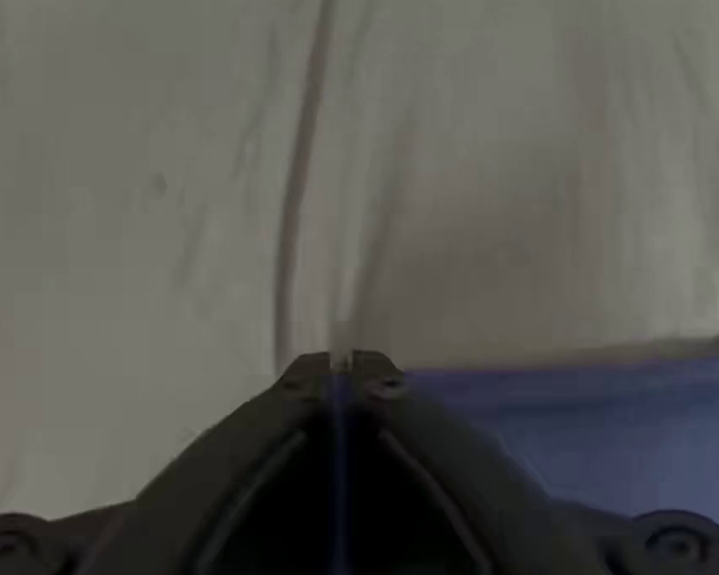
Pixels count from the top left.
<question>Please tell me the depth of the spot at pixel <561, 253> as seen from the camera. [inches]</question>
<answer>Roughly 5.3 inches.</answer>
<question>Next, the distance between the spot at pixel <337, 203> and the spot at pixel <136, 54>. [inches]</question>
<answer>Roughly 3.1 inches.</answer>
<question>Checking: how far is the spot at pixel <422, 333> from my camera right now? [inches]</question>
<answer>Roughly 5.0 inches.</answer>
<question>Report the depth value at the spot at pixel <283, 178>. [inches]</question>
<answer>Roughly 4.9 inches.</answer>
